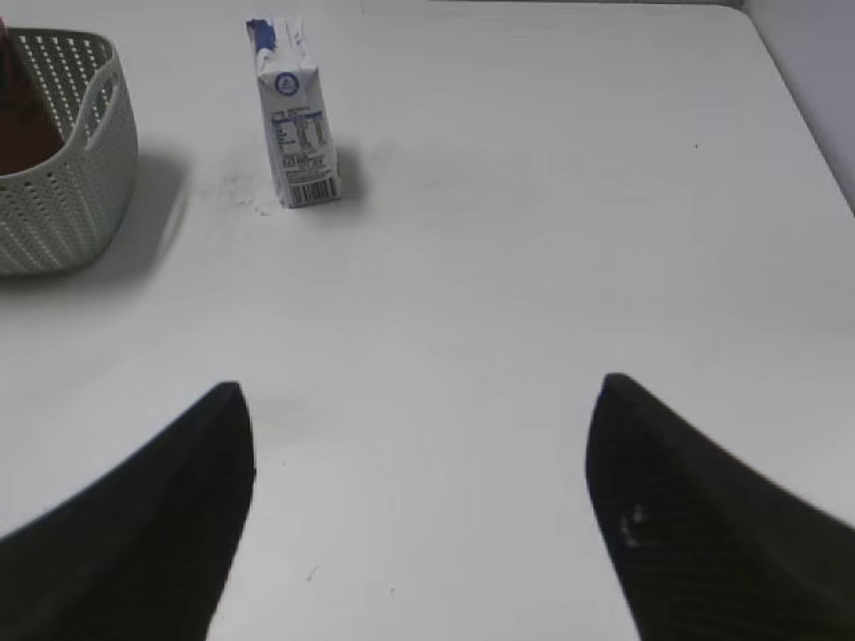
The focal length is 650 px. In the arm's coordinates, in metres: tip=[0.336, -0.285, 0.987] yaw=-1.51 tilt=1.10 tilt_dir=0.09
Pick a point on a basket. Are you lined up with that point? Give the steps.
Basket: at (60, 175)
Going straight down, the gripper lands: below the image
Error right in the image ≈ -0.199 m
Error up in the image ≈ 0.220 m
Image right, in the arm's axes = (cos(yaw), sin(yaw)) = (cos(-1.51), sin(-1.51)) = (0.061, -0.998)
Image up, in the arm's axes = (-sin(yaw), cos(yaw)) = (0.998, 0.061)
Move = error right × image right + error up × image up = -0.199 × (0.061, -0.998) + 0.220 × (0.998, 0.061) = (0.207, 0.212) m
New position = tip + move = (0.336, -0.285) + (0.207, 0.212) = (0.543, -0.073) m
Distance to move = √(0.207² + 0.212²) = 0.296 m
Lined up (within 0.02 m)? 0.296 ≥ 0.02, so no
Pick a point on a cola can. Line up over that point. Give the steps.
Cola can: at (20, 127)
Going straight down, the gripper lands: below the image
Error right in the image ≈ -0.230 m
Error up in the image ≈ 0.255 m
Image right, in the arm's axes = (cos(yaw), sin(yaw)) = (cos(-1.51), sin(-1.51)) = (0.061, -0.998)
Image up, in the arm's axes = (-sin(yaw), cos(yaw)) = (0.998, 0.061)
Move = error right × image right + error up × image up = -0.230 × (0.061, -0.998) + 0.255 × (0.998, 0.061) = (0.240, 0.245) m
New position = tip + move = (0.336, -0.285) + (0.240, 0.245) = (0.576, -0.040) m
Distance to move = √(0.240² + 0.245²) = 0.343 m
Already lined up (within 0.02 m)? 0.343 ≥ 0.02, so no
